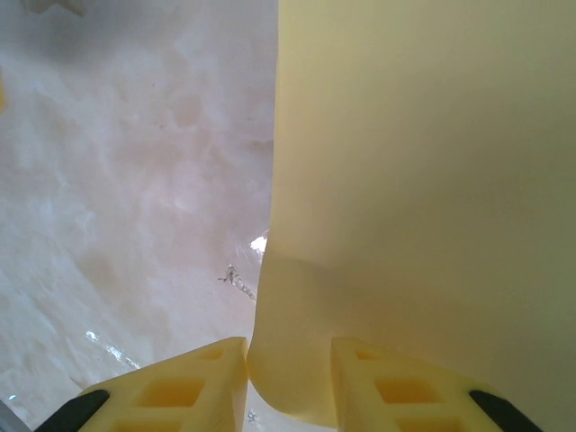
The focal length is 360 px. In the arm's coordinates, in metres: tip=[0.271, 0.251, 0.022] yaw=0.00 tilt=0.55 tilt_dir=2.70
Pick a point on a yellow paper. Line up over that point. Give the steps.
Yellow paper: at (423, 238)
Spot straight below the gripper: (307, 335)
Offset right in the picture ≈ 0.029 m
Offset up in the picture ≈ 0.033 m
Picture right, in the arm's axes = (cos(yaw), sin(yaw)) = (cos(0.00), sin(0.00)) = (1.000, 0.000)
Picture up, in the arm's axes = (-sin(yaw), cos(yaw)) = (0.000, 1.000)
Move = offset right × picture right + offset up × picture up = 0.029 × (1.000, 0.000) + 0.033 × (0.000, 1.000) = (0.029, 0.033) m
Goal = tip + move = (0.271, 0.251) + (0.029, 0.033) = (0.300, 0.284) m
Length of the move = √(0.029² + 0.033²) = 0.044 m
Already lined up (within 0.02 m)? 0.044 ≥ 0.02, so no
